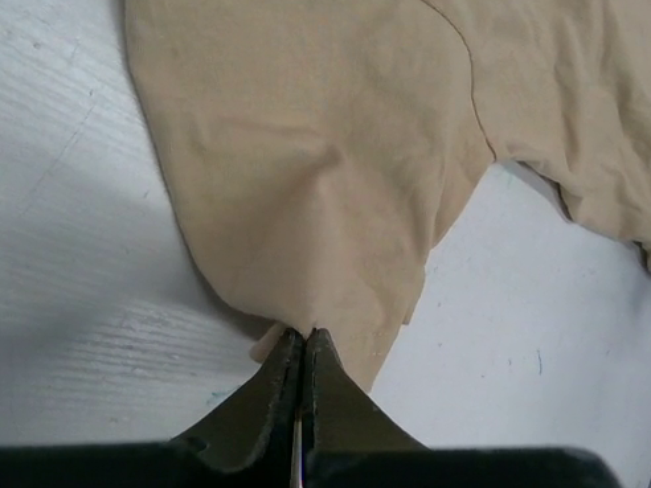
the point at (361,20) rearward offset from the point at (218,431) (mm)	113
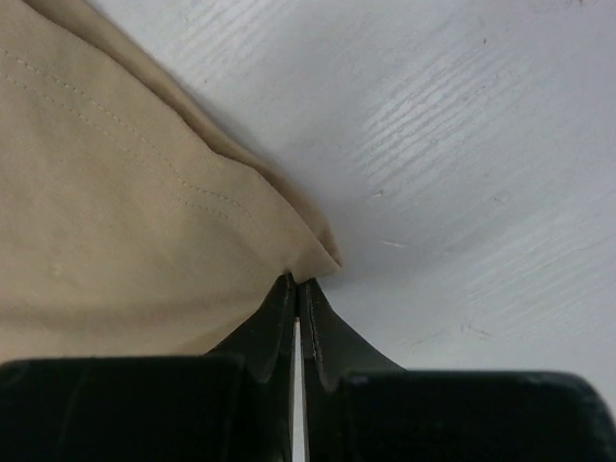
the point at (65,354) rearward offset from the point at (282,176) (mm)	31
